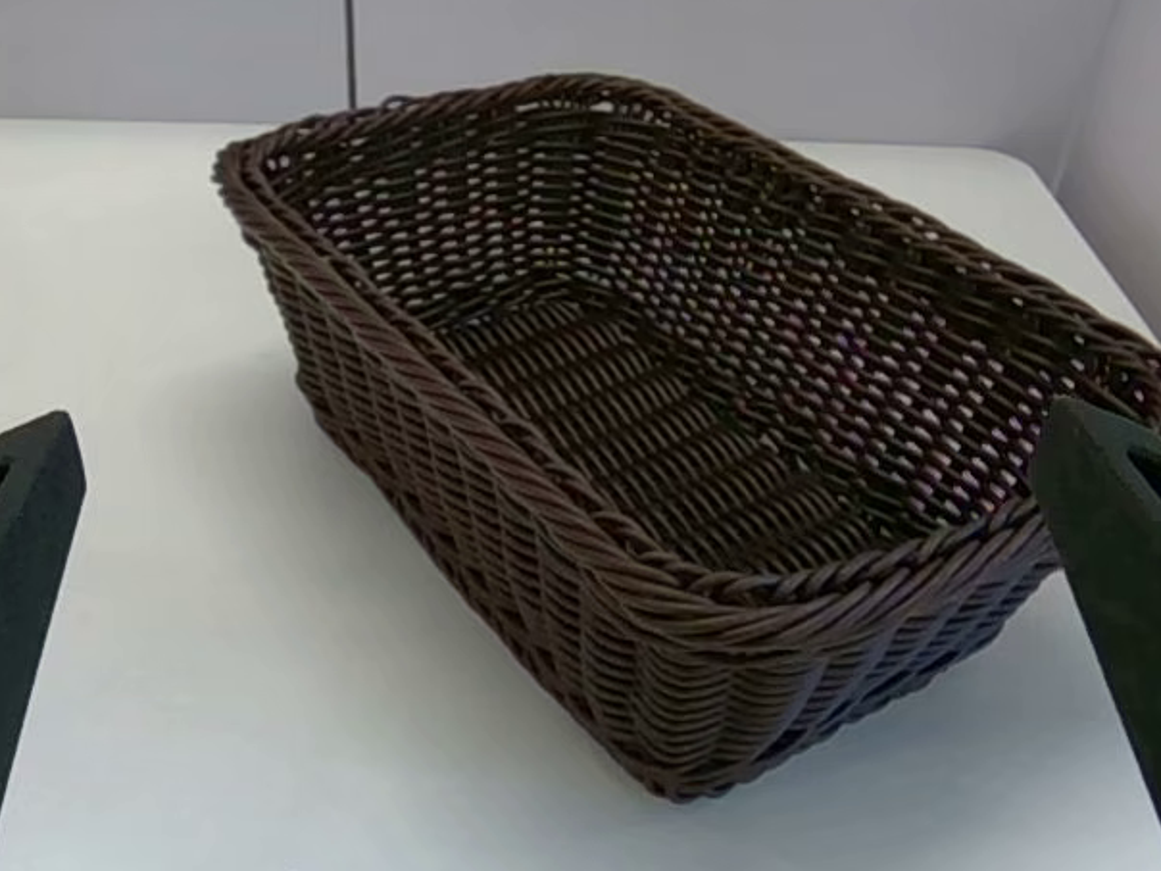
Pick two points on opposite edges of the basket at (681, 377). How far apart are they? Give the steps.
Real size ~ 19.0 cm
Edges: (428, 552), (850, 181)
Apparent size = sqrt((850 - 428)**2 + (552 - 181)**2) = 562 px
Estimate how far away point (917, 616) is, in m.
0.299
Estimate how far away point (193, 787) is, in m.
0.332
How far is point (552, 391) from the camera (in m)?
0.461
